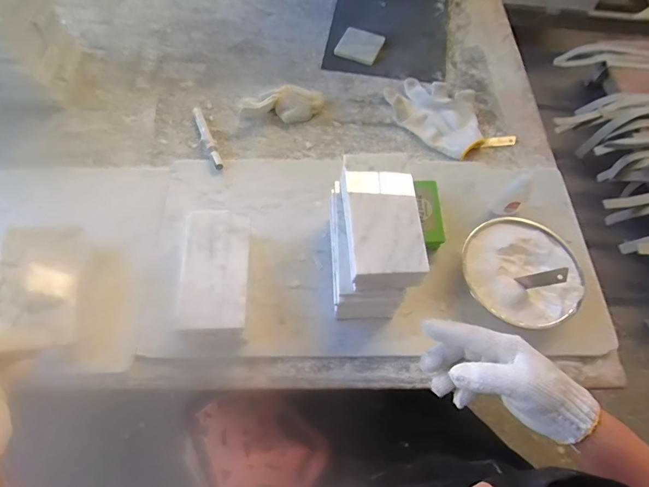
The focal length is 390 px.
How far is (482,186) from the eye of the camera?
1.983 feet

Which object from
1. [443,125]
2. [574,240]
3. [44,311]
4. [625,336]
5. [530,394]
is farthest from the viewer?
[625,336]

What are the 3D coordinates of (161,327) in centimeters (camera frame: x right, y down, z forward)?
(-18.8, 9.8, 45.7)

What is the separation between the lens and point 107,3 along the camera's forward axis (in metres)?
0.80

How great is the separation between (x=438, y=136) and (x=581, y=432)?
46.8cm

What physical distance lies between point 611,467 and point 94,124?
0.82 m

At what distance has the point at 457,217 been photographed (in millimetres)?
596

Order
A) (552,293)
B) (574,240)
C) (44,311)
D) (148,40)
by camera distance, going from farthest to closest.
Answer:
1. (148,40)
2. (574,240)
3. (552,293)
4. (44,311)

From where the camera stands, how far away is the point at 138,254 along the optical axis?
52.7 cm

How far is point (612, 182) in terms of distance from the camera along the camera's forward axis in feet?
5.96

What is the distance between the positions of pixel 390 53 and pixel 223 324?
60.0 cm

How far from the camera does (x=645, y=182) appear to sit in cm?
174.1

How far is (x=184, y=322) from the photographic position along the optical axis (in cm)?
45.5

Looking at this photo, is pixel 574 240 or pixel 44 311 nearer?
pixel 44 311

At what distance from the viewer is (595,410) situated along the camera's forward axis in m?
0.36

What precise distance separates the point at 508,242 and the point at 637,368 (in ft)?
4.31

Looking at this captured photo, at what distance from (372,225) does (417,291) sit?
161 mm

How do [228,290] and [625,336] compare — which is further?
[625,336]

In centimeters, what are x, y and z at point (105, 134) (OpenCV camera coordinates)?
(-36.3, -18.1, 65.4)

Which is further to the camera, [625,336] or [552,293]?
[625,336]

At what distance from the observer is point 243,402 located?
62.4 centimetres

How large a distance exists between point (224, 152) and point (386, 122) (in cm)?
27.9

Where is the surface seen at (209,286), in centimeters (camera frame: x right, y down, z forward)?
(-13.7, 5.2, 47.1)
